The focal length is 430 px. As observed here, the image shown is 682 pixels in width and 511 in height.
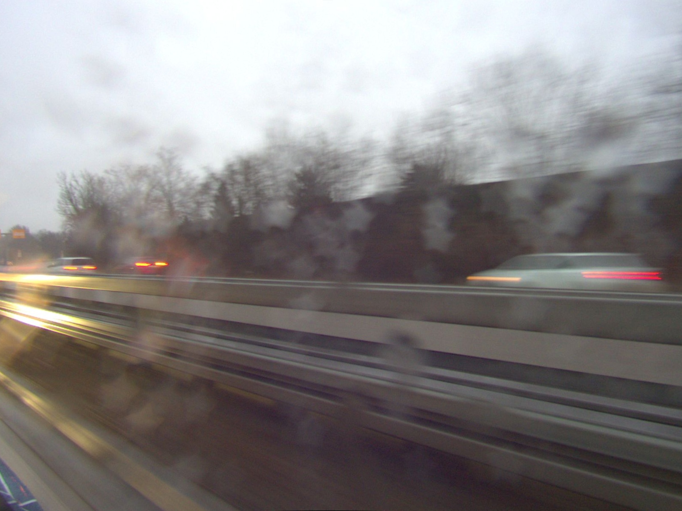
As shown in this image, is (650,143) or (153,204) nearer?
(650,143)

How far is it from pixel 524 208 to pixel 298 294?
42.4ft

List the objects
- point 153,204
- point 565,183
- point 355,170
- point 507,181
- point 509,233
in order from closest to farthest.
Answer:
point 509,233 < point 565,183 < point 507,181 < point 355,170 < point 153,204

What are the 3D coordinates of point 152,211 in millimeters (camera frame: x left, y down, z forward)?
(18479, -4229, 41202)

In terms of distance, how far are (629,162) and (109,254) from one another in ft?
161

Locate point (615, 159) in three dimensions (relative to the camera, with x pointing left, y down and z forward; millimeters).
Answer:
(-11877, -4044, 18723)

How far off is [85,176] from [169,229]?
39298 millimetres

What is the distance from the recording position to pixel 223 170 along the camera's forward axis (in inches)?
1388

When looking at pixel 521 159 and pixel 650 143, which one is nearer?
pixel 650 143

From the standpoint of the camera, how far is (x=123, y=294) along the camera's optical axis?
499cm

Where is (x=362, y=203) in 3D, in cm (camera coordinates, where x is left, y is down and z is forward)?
(-147, -358, 3000)

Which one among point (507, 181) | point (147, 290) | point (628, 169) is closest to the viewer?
point (147, 290)

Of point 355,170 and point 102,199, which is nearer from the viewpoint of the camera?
point 355,170

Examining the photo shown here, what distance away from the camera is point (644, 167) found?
19.5 m

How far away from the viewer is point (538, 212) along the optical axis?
21.4 meters

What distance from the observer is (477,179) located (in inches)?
906

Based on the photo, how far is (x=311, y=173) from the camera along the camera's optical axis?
91.3ft

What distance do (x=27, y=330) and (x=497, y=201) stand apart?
2196cm

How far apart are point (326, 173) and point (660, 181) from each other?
16438 millimetres

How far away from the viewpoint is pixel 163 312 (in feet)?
37.0

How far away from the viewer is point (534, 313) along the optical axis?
216 centimetres

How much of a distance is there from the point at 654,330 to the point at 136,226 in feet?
155

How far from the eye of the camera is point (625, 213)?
65.9ft
